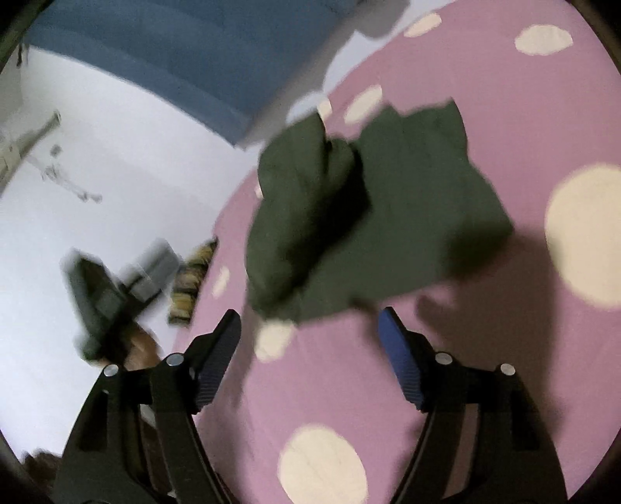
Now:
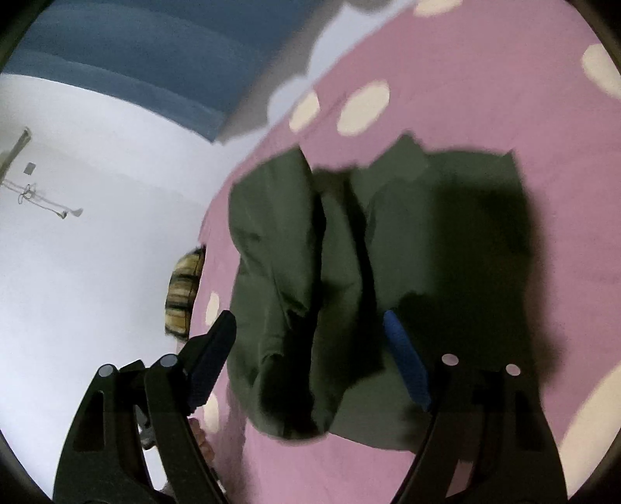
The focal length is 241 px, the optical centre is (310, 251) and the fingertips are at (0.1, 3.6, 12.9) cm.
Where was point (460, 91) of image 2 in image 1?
[430, 80]
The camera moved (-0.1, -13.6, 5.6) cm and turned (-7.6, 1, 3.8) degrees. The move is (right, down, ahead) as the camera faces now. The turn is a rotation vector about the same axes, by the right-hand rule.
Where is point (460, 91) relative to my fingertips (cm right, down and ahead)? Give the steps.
Same point in image 1: (430, 80)
Lens distortion: too large to triangulate
Depth: about 17.3 cm
Right of the camera: about 15.7 cm
Down from the camera: about -16.8 cm
Offset = (right, down, depth) - fingertips = (15.7, -16.8, 17.3) - (0.1, 3.6, 12.9) = (15.6, -20.4, 4.4) cm
Between the fingers? no
